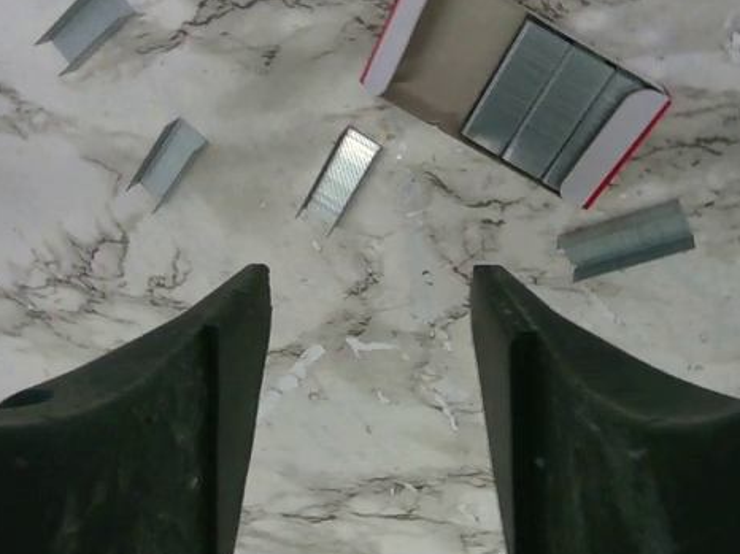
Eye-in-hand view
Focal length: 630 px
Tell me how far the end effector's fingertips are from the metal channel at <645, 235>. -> ~8.5 cm
